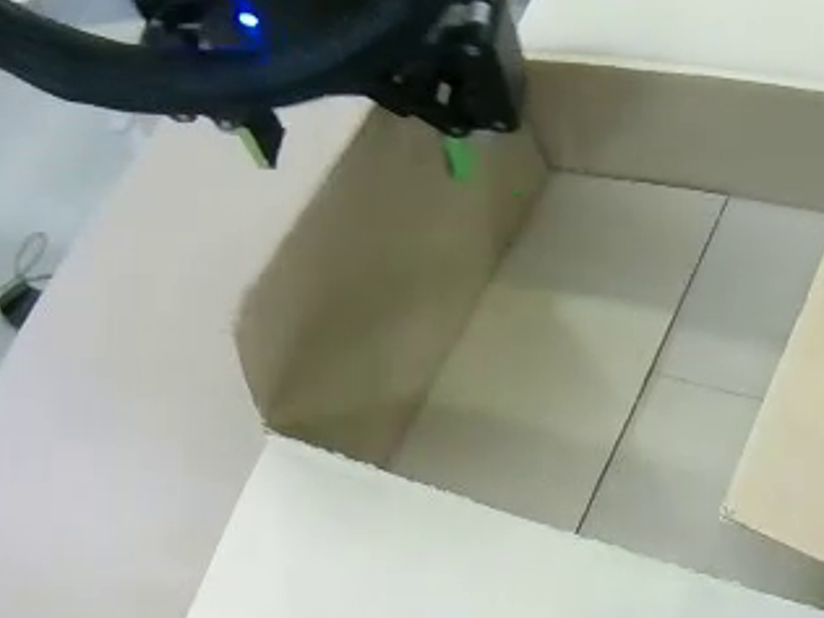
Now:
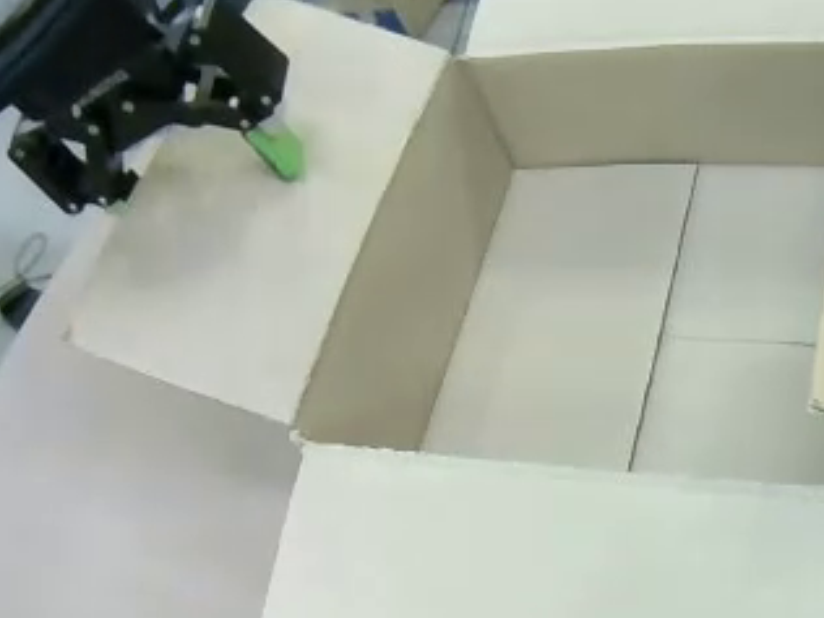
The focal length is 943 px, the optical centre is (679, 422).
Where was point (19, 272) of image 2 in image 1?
[19, 272]
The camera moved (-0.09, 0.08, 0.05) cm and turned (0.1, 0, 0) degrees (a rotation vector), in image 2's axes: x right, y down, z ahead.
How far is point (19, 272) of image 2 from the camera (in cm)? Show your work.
Same point in image 1: (19, 272)
Lens distortion: too large to triangulate
Depth ≈ 199.5 cm
